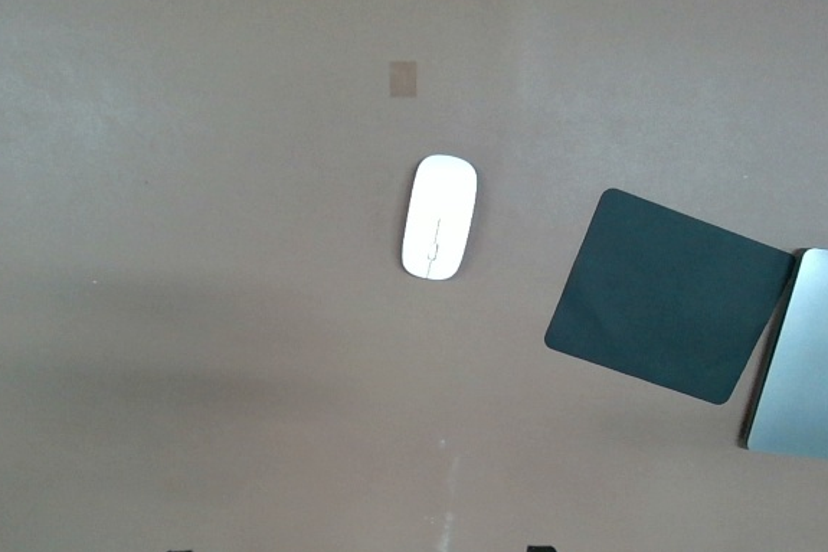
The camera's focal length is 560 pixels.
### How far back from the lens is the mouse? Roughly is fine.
Approximately 0.50 m

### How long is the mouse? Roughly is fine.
Approximately 0.11 m

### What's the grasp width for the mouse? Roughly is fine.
Approximately 0.06 m

